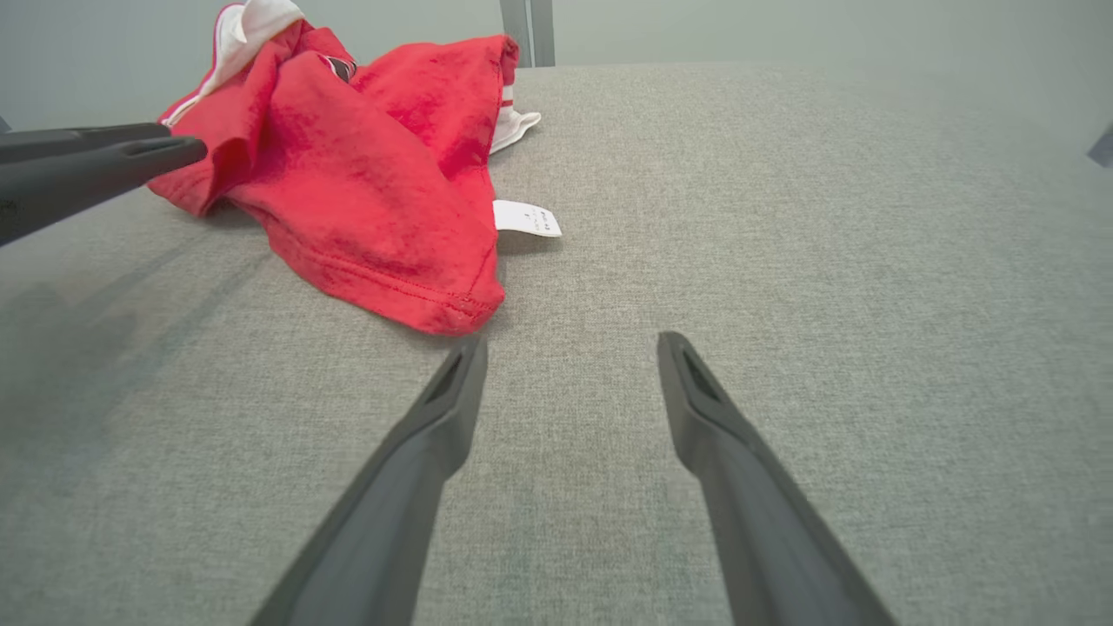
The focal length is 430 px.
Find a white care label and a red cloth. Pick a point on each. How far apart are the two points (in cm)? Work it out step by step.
White care label: at (523, 218), depth ≈ 21.0 cm
Red cloth: at (349, 159), depth ≈ 20.4 cm
Gap across the image ≈ 8.8 cm
Depth gap = 21.0 − 20.4 = 0.6 cm
Straight-line distance = √(gap across the image² + depth gap²) = √(8.8² + 0.6²) = 8.8 cm
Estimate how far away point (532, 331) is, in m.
0.185
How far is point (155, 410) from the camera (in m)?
0.173
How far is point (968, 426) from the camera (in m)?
0.156
